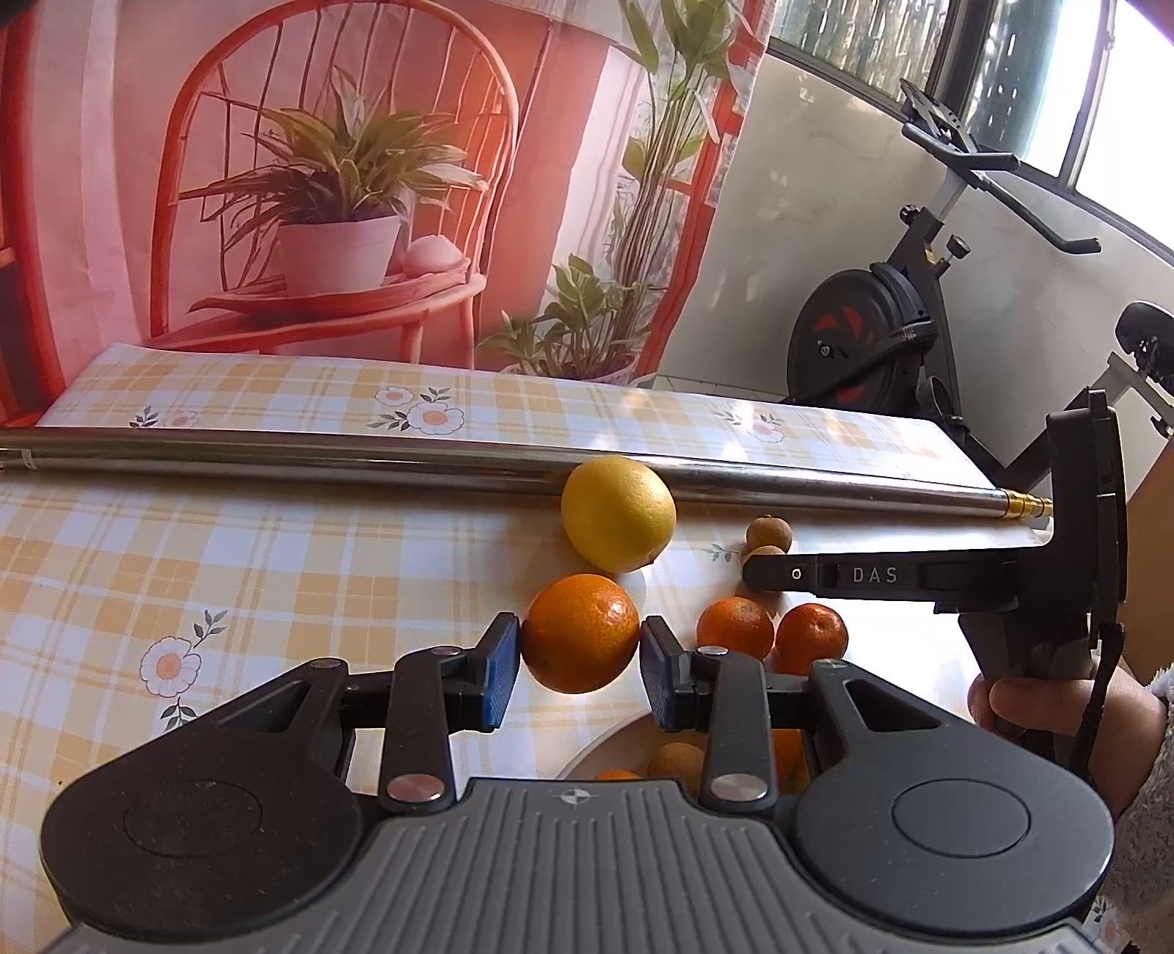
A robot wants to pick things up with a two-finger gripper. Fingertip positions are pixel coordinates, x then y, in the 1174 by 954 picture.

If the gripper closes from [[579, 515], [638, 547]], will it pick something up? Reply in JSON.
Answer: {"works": false, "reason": "too_narrow"}

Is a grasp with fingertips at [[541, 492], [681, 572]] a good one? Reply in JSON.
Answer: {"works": true}

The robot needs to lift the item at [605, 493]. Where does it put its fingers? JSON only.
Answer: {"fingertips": [[540, 499], [685, 552]]}

